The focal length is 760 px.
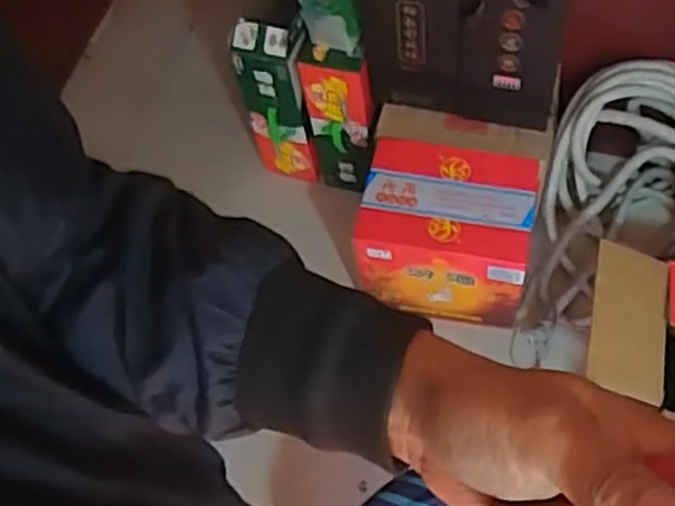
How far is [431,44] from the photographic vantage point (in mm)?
1342

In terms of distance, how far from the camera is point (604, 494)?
22.1 cm

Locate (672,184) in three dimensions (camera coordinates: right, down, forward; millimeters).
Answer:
(766, -157, 1623)

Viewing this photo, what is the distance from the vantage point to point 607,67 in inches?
57.78

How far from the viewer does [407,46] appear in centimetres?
137.3

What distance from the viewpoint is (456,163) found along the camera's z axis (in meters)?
1.44

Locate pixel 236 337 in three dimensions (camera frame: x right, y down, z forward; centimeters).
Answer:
(-3.9, 3.6, 33.3)

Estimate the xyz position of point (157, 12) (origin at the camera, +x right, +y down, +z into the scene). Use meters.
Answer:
(-0.471, -0.663, 2.206)

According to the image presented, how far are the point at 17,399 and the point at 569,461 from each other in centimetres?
20.1

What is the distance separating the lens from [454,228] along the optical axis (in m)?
1.39

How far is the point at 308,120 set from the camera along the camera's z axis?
159.3 cm

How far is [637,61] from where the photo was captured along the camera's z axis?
4.780 ft

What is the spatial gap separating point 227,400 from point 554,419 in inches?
5.84

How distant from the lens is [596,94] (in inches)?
57.36
